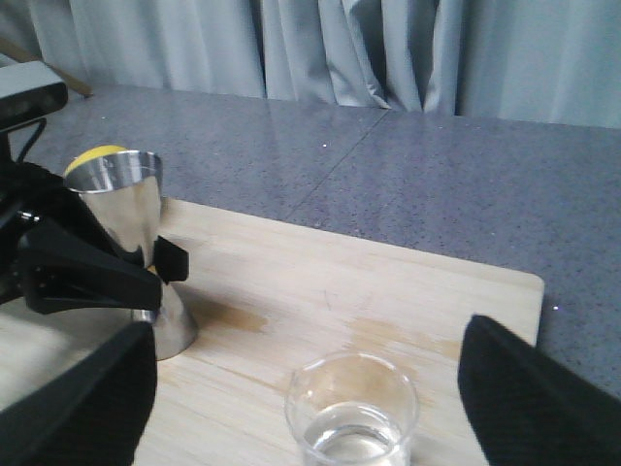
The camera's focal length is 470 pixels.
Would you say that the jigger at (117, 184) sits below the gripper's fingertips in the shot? nope
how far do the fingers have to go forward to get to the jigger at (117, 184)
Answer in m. about 0.144 metres
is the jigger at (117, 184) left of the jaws yep
